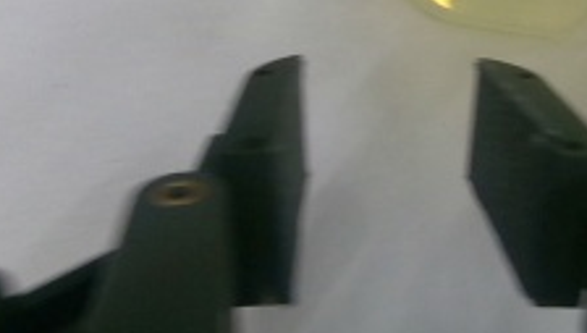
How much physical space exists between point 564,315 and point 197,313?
99 mm

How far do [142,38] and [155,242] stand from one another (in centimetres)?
9.8

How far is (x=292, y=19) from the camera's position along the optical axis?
155 mm

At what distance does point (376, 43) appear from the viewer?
0.497 ft

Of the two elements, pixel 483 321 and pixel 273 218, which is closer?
pixel 273 218

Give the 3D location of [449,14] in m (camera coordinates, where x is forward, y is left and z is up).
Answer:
(0.154, -0.044, 0.043)

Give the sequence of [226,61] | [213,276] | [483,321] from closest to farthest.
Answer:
[213,276] < [483,321] < [226,61]

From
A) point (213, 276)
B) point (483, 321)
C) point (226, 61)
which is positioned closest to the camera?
point (213, 276)

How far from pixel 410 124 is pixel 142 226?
88 mm

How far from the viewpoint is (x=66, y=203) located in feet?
0.456

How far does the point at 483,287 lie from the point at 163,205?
83mm

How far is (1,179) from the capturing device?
0.142 metres

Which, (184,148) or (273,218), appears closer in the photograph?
(273,218)

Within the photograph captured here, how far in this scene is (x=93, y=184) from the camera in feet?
0.460

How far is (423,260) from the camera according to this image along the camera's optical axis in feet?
0.431

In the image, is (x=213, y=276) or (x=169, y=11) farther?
(x=169, y=11)

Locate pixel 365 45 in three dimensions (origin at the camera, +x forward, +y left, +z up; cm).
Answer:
(15.1, -2.0, 3.3)

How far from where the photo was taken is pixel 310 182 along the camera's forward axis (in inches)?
5.46

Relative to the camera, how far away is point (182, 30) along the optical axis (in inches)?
6.09

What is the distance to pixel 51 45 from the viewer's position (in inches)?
6.06

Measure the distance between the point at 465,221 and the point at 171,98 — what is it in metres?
0.079

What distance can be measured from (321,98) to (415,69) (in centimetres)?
2.7

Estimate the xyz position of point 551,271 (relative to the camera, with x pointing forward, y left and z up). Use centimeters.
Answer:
(8.0, -3.7, -1.5)
